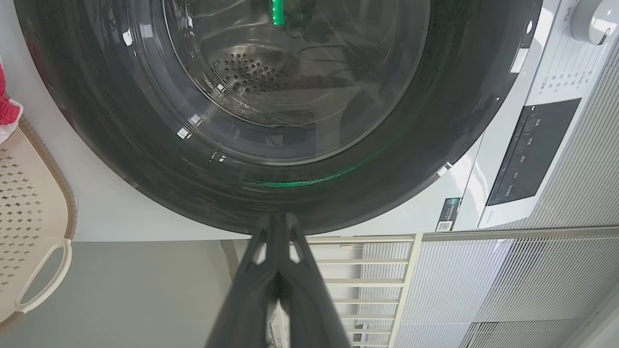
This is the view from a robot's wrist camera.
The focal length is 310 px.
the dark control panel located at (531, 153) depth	0.422m.
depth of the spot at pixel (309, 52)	0.343m.
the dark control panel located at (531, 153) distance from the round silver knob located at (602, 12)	0.173m.
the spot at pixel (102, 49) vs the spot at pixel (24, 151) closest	The spot at pixel (102, 49).
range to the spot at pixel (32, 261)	0.360m.
